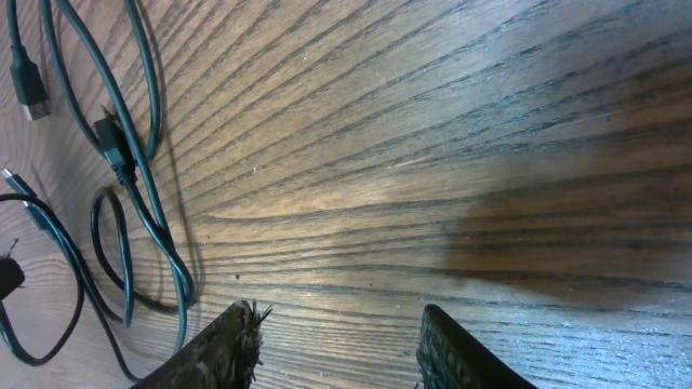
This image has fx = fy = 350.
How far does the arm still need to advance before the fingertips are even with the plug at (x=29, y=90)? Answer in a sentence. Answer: Looking down the gripper's axis, the fingertips are behind the plug at (x=29, y=90) by 15.9 cm.
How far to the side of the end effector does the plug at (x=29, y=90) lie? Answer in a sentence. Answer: To be in line with the plug at (x=29, y=90), the fingertips should slide 20.4 cm to the left.
